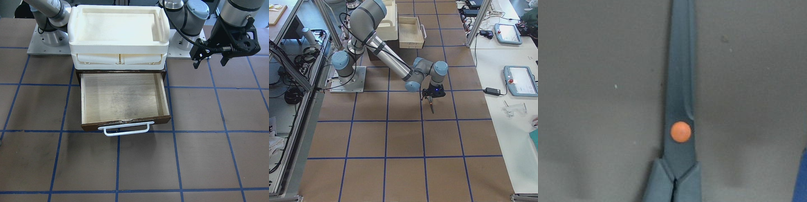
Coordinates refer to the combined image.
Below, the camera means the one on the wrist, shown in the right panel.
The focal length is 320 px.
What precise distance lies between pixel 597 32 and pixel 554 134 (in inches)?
2.15

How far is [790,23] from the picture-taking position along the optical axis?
0.17 metres

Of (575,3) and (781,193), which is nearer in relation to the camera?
(575,3)

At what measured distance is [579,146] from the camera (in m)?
0.16

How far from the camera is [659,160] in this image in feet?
0.53

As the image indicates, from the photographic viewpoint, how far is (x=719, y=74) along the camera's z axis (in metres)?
0.16

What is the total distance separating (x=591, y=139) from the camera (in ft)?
0.52

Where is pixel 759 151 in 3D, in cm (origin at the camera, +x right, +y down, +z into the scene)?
(4.5, 2.6, 17.1)

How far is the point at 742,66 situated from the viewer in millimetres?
165

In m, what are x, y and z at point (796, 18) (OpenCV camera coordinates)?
(0.062, -0.041, 0.167)

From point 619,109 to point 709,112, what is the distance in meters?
0.05

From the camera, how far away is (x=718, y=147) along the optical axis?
0.17 m

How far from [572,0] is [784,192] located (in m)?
0.15

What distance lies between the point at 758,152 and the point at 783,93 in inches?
1.29

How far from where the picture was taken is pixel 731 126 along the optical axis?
0.550 ft

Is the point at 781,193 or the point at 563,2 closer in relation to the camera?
the point at 563,2
